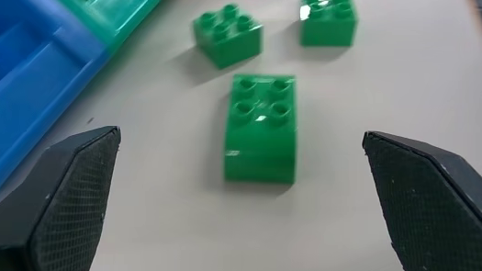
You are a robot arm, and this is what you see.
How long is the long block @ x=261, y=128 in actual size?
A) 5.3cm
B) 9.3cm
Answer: A)
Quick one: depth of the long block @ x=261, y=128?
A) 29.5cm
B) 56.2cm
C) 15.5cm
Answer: C)
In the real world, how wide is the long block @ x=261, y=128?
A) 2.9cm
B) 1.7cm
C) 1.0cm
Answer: A)
